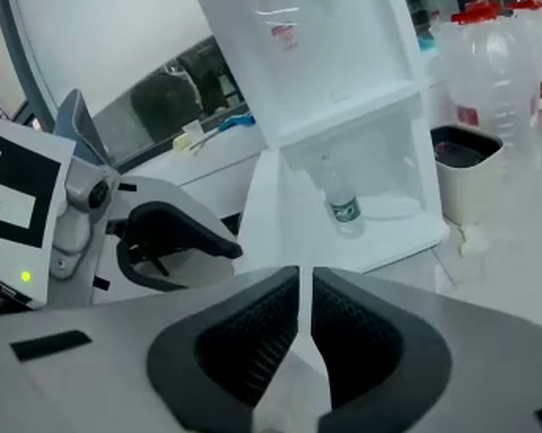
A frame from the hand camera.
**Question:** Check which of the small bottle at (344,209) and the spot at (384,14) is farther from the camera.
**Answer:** The small bottle at (344,209) lies farther out.

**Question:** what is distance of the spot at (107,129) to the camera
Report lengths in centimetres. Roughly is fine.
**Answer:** It's roughly 123 cm from the lens.

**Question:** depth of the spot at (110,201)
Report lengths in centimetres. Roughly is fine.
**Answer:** Roughly 16 cm.

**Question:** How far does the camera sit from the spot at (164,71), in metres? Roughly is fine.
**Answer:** 1.00 m from the camera.

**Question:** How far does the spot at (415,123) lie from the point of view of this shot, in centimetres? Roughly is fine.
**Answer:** 37 cm or so.

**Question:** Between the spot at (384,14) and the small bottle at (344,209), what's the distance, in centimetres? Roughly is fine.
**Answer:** It's about 40 cm.

